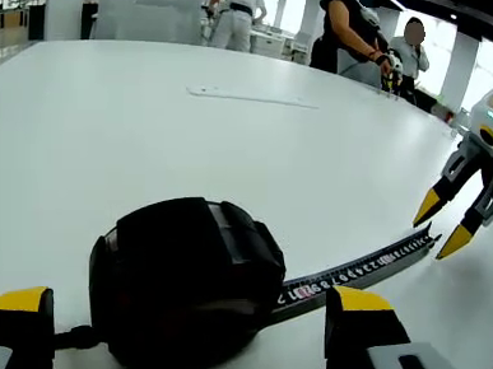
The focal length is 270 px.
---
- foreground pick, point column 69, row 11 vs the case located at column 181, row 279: the case located at column 181, row 279
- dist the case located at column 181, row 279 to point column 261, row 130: 34.7 centimetres
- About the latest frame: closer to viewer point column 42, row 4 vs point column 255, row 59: point column 255, row 59
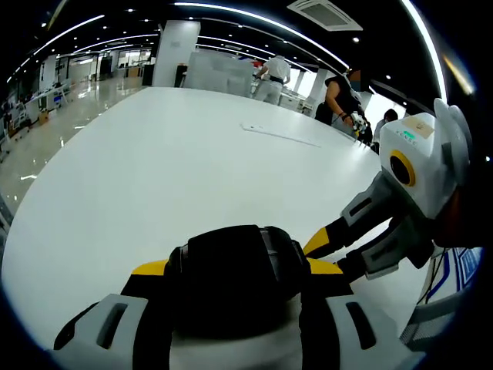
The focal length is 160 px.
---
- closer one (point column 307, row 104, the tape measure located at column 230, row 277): the tape measure located at column 230, row 277
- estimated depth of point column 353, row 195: 33.9 centimetres
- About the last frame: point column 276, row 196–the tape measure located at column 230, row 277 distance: 19.8 centimetres
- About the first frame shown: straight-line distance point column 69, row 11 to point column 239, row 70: 466.9 centimetres
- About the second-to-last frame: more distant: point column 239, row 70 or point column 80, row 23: point column 80, row 23
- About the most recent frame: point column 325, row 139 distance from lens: 67.6 centimetres
